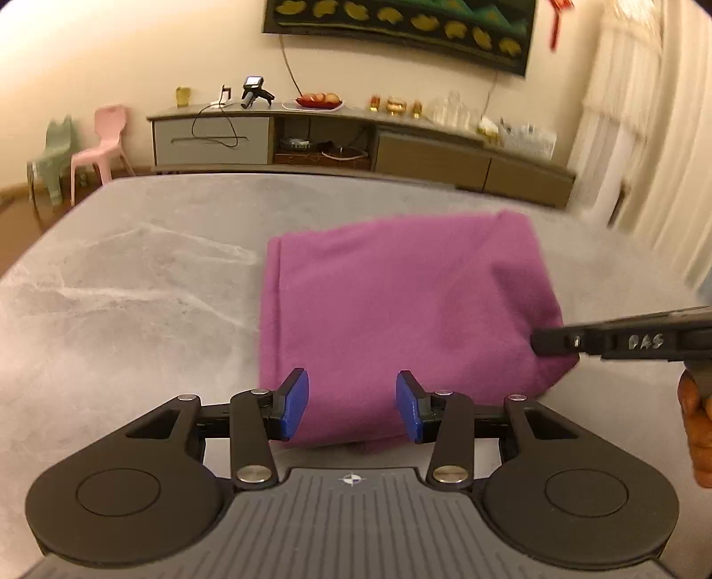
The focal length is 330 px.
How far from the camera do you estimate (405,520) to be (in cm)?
5.0

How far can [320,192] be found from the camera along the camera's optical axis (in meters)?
0.47

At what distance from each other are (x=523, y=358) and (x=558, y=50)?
2.30m

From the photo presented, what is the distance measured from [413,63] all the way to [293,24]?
0.69 m

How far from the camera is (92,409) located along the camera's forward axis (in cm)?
16.0

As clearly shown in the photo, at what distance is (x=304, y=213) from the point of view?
0.41m

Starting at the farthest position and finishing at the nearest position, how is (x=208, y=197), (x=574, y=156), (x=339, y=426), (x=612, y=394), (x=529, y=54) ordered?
(x=574, y=156) → (x=529, y=54) → (x=208, y=197) → (x=612, y=394) → (x=339, y=426)

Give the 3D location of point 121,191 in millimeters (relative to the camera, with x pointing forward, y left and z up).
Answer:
(436, 381, 182)

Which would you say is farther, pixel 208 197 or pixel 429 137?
pixel 429 137

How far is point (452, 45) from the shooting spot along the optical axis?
52.65 inches

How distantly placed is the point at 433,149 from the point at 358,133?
1.452 ft

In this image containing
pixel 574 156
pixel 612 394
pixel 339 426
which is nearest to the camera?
pixel 339 426

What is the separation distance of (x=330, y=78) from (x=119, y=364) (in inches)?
72.61

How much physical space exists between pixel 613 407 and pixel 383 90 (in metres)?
1.88

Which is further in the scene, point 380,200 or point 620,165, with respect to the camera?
point 620,165

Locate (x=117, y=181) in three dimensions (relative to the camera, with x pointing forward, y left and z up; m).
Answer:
(0.474, 0.430, 0.220)

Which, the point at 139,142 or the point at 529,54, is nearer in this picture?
the point at 529,54

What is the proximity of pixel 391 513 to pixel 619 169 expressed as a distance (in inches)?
87.44

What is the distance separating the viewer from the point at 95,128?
4.747 feet

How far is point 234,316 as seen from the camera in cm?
24.9

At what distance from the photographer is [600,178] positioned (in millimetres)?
1461

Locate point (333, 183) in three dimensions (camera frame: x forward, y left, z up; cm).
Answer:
(51.1, 3.0, 18.8)

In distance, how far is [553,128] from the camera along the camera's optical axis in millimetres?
1693
